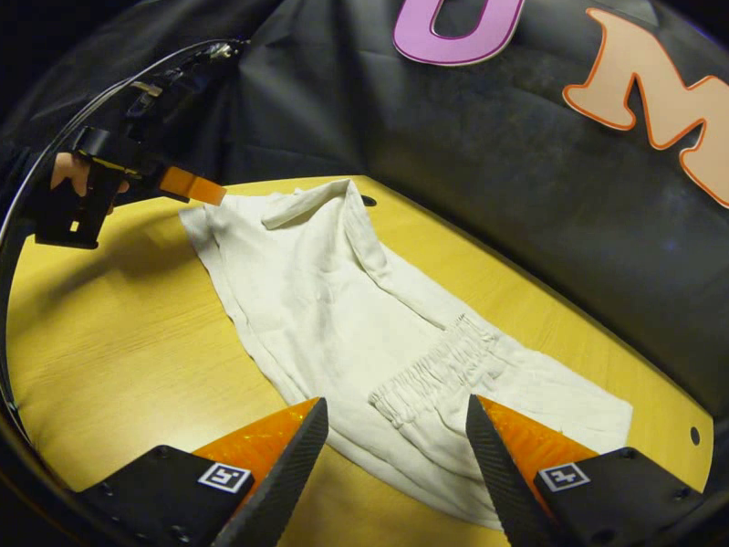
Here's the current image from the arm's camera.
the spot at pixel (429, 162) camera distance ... 52.0 cm
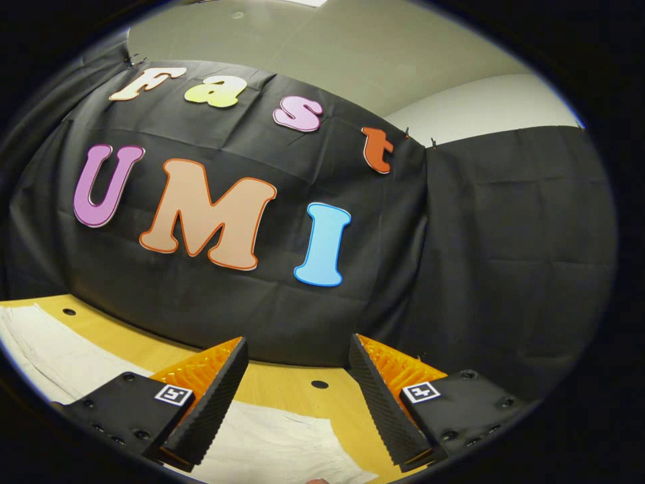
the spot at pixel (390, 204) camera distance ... 83.3 cm
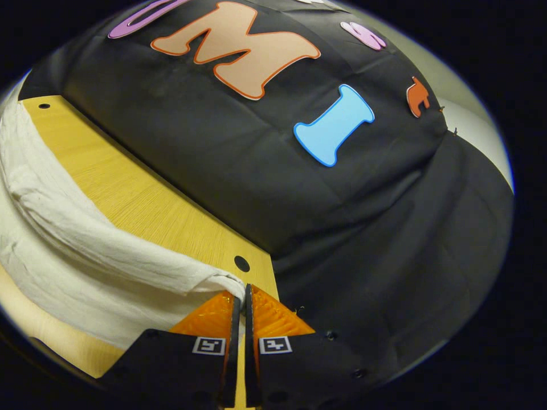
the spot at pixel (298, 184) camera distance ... 48.3 cm
